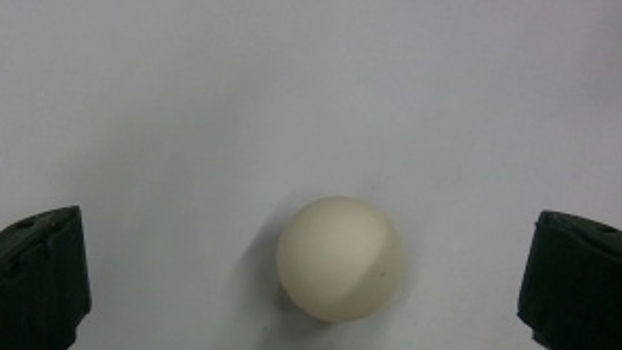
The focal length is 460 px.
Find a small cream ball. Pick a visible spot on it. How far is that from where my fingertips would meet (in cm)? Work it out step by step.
Where the fingertips would meet: pixel (303, 236), depth ≈ 11.2 cm
Small cream ball: pixel (338, 258), depth ≈ 12.9 cm
Ahead = object depth - fingertip depth = 12.9 - 11.2 = 1.7 cm
Right of the fingertips ≈ 1.2 cm
Down from the fingertips ≈ 0.7 cm
Distance = √(ahead² + right² + down²) = √(1.7² + 1.2² + 0.7²) = 2.2 cm
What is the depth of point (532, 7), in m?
0.22
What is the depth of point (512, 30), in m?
0.21
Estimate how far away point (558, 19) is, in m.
0.22
